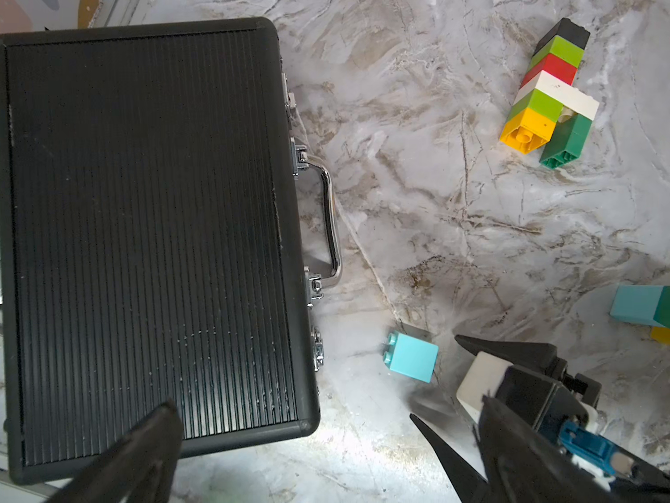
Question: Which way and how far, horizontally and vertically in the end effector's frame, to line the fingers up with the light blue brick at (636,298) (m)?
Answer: 0.294 m right; 0.084 m down.

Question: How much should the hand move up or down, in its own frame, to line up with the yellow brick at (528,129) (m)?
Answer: 0.052 m up.

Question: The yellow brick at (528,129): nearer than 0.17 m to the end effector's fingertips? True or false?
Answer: False.

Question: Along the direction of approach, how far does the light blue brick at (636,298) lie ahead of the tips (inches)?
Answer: About 6.8 in.

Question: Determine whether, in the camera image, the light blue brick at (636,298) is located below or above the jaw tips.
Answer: Above.

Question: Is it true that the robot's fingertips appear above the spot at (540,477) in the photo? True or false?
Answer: True.

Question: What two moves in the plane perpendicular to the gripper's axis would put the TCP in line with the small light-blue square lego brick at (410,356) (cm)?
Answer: 7.2 cm right; 11.6 cm down.

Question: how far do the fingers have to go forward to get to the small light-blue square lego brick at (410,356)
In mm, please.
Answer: About 136 mm.

